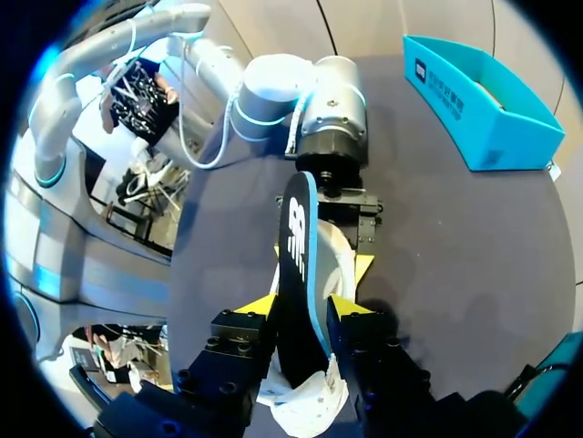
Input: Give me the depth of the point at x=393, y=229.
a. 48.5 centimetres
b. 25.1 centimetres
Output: b
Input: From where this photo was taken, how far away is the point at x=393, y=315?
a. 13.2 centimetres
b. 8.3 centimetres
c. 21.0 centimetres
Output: c
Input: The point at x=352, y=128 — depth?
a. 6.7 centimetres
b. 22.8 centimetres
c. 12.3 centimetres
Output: b
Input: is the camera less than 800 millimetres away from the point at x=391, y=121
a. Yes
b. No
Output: a
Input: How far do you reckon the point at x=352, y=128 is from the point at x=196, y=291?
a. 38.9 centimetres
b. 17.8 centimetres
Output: a
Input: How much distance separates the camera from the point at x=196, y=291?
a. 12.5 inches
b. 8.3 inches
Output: a
